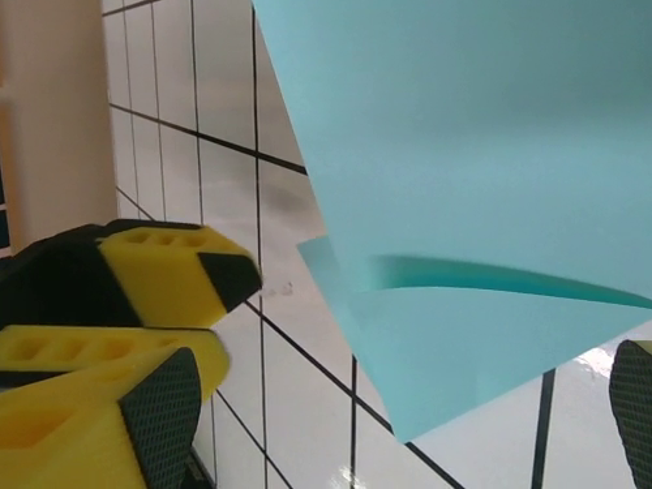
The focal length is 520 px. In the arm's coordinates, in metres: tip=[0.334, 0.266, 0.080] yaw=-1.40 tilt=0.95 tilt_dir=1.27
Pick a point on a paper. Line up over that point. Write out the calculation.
Paper: at (467, 18)
Spot straight below the gripper: (594, 299)
Offset right in the picture ≈ -0.012 m
Offset up in the picture ≈ 0.068 m
Picture right, in the arm's axes = (cos(yaw), sin(yaw)) = (cos(-1.40), sin(-1.40)) = (0.170, -0.985)
Picture up, in the arm's axes = (-sin(yaw), cos(yaw)) = (0.985, 0.170)
Move = offset right × picture right + offset up × picture up = -0.012 × (0.170, -0.985) + 0.068 × (0.985, 0.170) = (0.065, 0.023) m
Goal = tip + move = (0.334, 0.266) + (0.065, 0.023) = (0.399, 0.289) m
Length of the move = √(0.065² + 0.023²) = 0.069 m
Lined up to begin with (within 0.02 m)? 0.069 ≥ 0.02, so no
